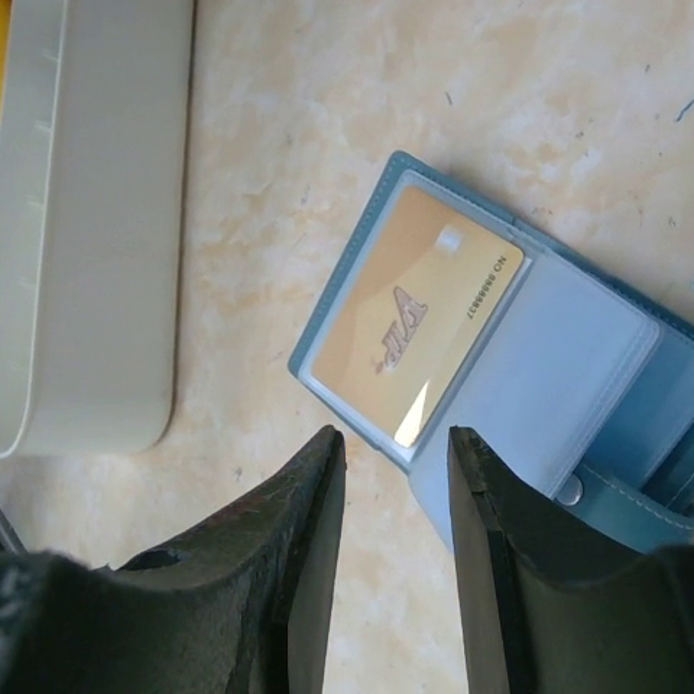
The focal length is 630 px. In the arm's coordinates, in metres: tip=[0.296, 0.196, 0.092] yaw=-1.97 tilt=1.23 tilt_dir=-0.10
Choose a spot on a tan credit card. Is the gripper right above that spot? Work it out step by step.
Tan credit card: pixel (438, 271)
Spot straight below the gripper: (554, 458)
Offset right in the image ≈ -0.032 m
Offset up in the image ≈ 0.069 m
Image right, in the arm's axes = (cos(yaw), sin(yaw)) = (cos(-1.97), sin(-1.97)) = (-0.389, -0.921)
Image up, in the arm's axes = (-sin(yaw), cos(yaw)) = (0.921, -0.389)
Move = offset right × image right + offset up × image up = -0.032 × (-0.389, -0.921) + 0.069 × (0.921, -0.389) = (0.076, 0.003) m
Target = tip + move = (0.296, 0.196) + (0.076, 0.003) = (0.372, 0.199) m
Length of the move = √(0.076² + 0.003²) = 0.076 m
Lined up (within 0.02 m)? 0.076 ≥ 0.02, so no
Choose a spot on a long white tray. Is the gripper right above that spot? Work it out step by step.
Long white tray: pixel (75, 310)
Spot straight below the gripper: (554, 458)
Offset right in the image ≈ -0.234 m
Offset up in the image ≈ 0.085 m
Image right, in the arm's axes = (cos(yaw), sin(yaw)) = (cos(-1.97), sin(-1.97)) = (-0.389, -0.921)
Image up, in the arm's axes = (-sin(yaw), cos(yaw)) = (0.921, -0.389)
Move = offset right × image right + offset up × image up = -0.234 × (-0.389, -0.921) + 0.085 × (0.921, -0.389) = (0.169, 0.182) m
Target = tip + move = (0.296, 0.196) + (0.169, 0.182) = (0.465, 0.378) m
Length of the move = √(0.169² + 0.182²) = 0.248 m
Lined up (within 0.02 m)? 0.248 ≥ 0.02, so no
